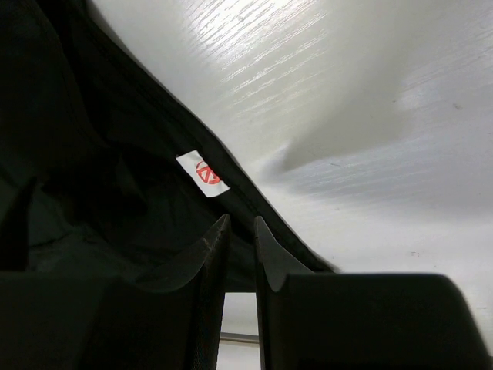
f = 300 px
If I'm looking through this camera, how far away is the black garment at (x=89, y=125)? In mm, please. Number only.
180
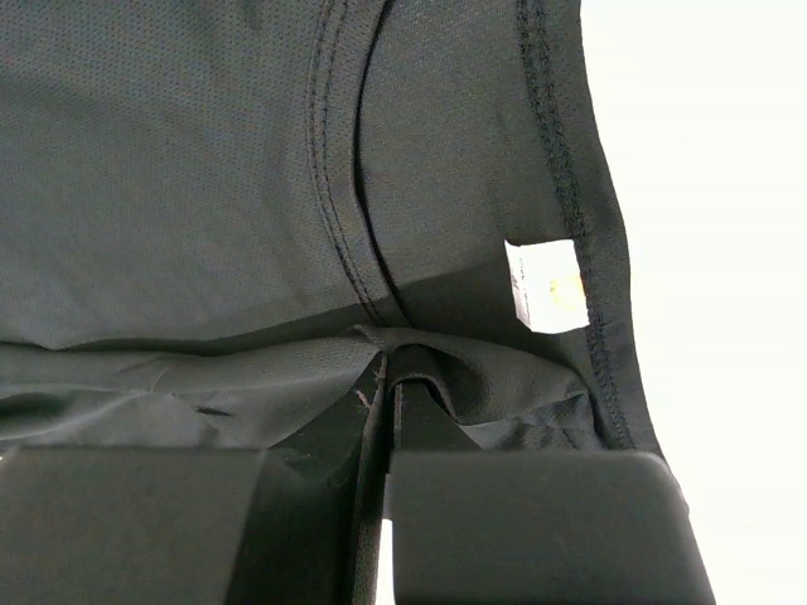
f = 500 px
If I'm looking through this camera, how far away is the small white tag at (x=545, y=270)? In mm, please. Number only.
149
